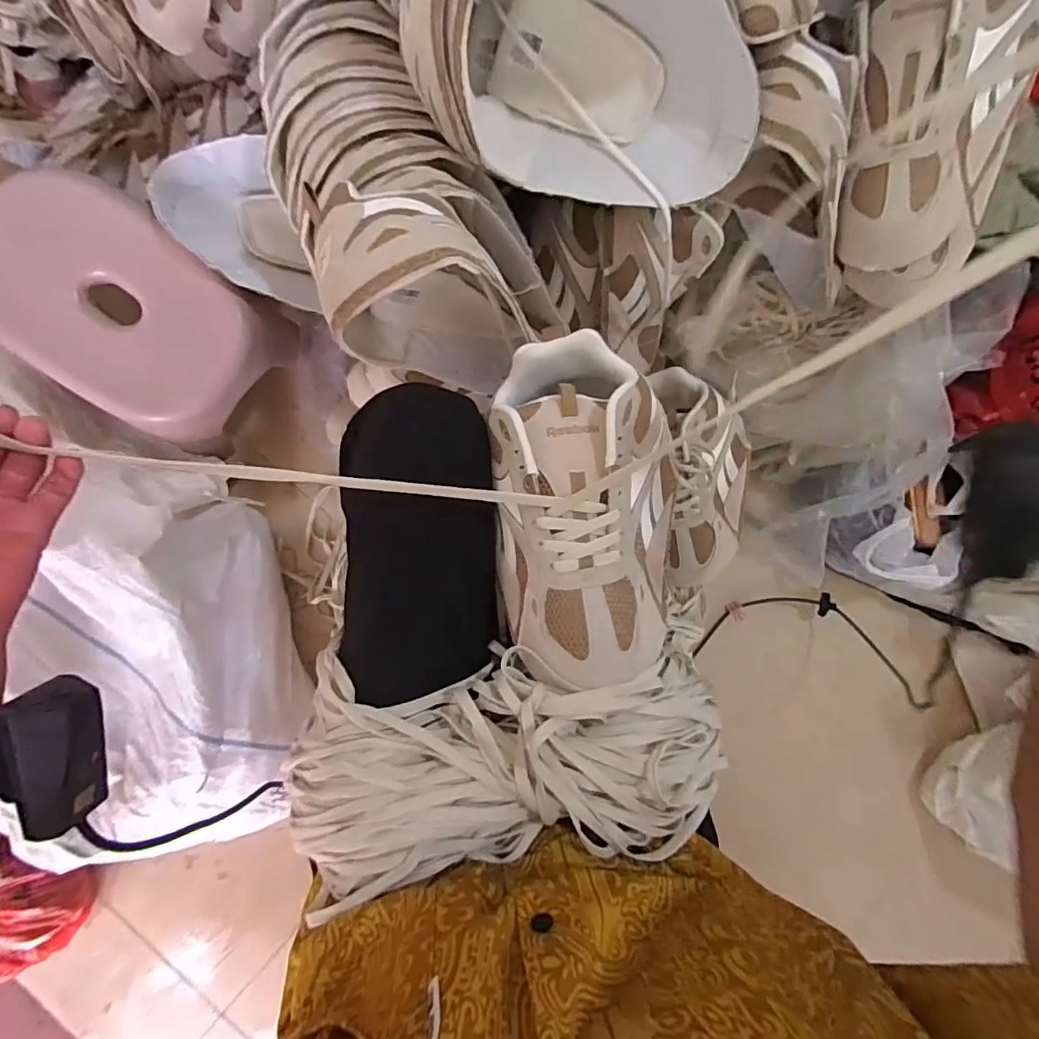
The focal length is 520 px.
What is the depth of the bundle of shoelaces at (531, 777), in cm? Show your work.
Edge pixels: (289, 793), (719, 721)
True size: about 30.2 cm
Size in pixels = sqrt((719 - 289)^2 + (793 - 721)^2) = 436 px
Distance from the camera = focal length * true size / size in pixels = 520 * 30.2 / 436 = 36.0 cm
